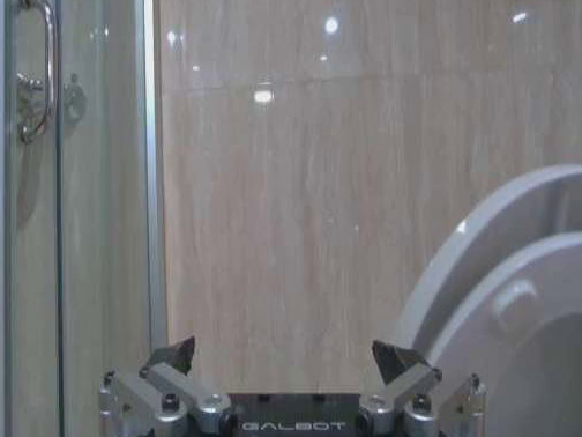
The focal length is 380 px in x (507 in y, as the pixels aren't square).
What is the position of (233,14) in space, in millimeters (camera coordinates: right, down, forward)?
(-151, -392, 967)

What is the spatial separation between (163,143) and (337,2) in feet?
1.697

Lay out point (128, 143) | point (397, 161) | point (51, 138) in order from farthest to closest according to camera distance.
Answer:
point (397, 161), point (128, 143), point (51, 138)

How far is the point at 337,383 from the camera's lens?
2.861 feet

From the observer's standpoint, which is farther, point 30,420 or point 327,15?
point 327,15

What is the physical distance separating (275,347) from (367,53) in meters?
0.591

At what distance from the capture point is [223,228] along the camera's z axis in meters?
0.914

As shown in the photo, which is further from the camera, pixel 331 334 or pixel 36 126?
pixel 331 334

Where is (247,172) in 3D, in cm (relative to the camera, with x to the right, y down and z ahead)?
(-11.2, -8.5, 93.3)

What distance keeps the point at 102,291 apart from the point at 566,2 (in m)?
1.179

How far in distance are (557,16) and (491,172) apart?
1.111 ft

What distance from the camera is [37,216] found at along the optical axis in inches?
18.68

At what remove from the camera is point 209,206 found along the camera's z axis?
919 mm

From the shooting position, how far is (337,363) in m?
0.881

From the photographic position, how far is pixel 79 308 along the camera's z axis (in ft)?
1.838

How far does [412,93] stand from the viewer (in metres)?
0.959

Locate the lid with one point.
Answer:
(498, 239)

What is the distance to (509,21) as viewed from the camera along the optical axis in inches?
38.41
